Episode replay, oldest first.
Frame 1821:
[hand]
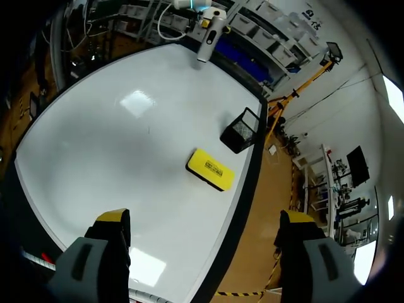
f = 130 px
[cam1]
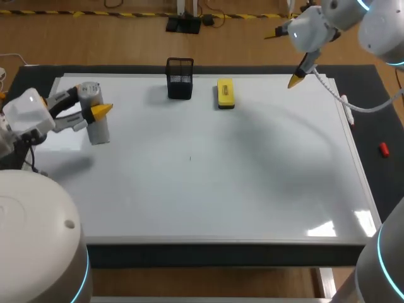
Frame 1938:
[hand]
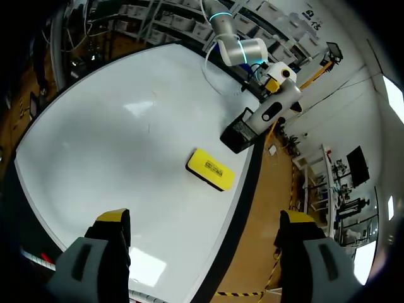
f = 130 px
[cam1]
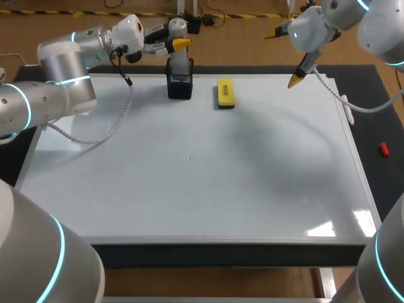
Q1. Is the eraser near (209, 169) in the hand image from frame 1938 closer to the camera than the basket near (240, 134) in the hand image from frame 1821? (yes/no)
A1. Yes.

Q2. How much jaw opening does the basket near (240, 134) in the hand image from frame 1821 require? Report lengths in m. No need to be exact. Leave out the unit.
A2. 0.08

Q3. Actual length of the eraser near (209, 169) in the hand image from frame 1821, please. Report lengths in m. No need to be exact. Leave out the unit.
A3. 0.11

